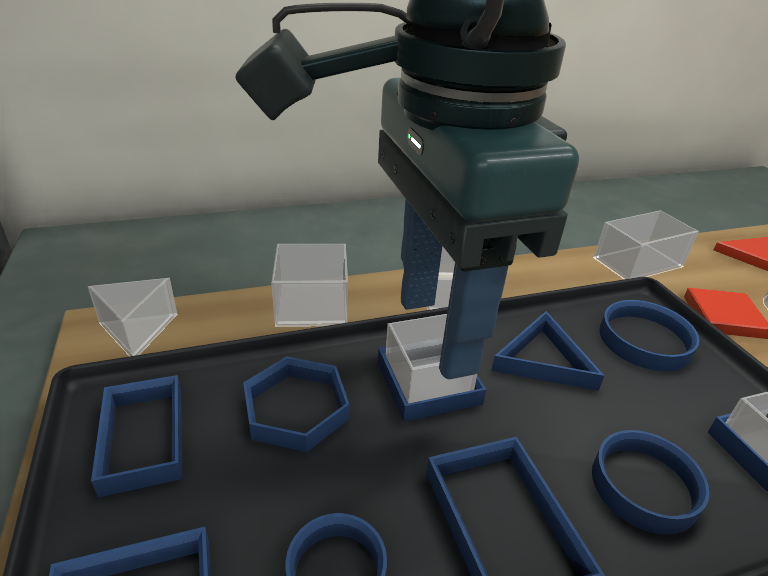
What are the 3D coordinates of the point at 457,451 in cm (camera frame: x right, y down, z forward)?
(3.8, 8.5, 28.0)

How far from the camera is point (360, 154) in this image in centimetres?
57.6

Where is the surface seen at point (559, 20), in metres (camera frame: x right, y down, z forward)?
(0.181, -0.276, 0.556)

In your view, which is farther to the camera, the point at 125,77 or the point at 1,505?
the point at 125,77

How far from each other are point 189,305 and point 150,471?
6.49 inches

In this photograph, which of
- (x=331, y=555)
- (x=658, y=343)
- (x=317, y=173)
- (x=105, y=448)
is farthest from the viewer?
(x=317, y=173)

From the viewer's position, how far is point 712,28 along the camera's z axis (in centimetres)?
61.4

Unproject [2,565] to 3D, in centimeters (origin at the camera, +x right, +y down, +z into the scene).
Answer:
(-17.2, 12.5, 24.3)

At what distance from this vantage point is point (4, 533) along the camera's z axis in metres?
0.255

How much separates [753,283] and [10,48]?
25.81 inches

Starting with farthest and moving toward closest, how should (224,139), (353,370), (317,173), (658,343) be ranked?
1. (317,173)
2. (224,139)
3. (658,343)
4. (353,370)

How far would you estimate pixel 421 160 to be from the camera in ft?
0.780

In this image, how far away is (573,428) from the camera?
314 millimetres

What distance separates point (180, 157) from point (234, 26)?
0.132 meters

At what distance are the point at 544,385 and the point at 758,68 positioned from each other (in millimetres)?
587

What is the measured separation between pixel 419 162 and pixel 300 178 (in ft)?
1.156

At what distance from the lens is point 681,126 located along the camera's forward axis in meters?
0.681

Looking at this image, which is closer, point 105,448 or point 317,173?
point 105,448

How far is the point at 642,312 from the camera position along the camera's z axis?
0.403 m

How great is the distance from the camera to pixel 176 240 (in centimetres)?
49.8

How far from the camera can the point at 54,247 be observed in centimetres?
47.8

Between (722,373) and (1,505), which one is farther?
(722,373)

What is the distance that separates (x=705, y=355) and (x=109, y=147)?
0.525m
